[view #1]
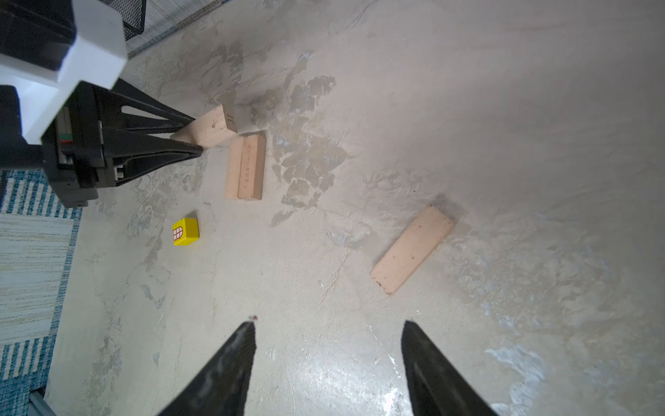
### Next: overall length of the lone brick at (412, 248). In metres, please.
~0.074 m

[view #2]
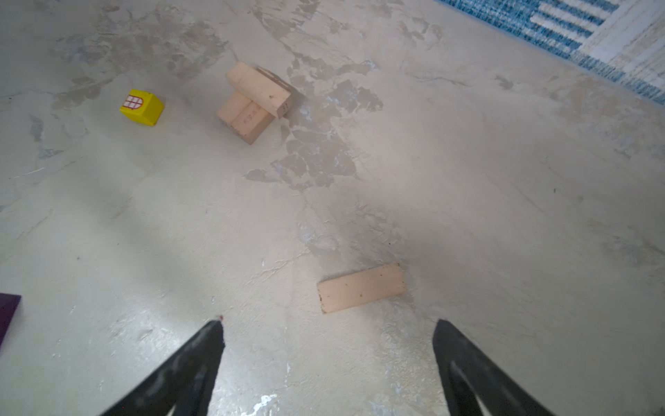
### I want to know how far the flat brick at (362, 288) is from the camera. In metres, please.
~0.200 m

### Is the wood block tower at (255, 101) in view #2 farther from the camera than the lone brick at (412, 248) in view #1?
yes

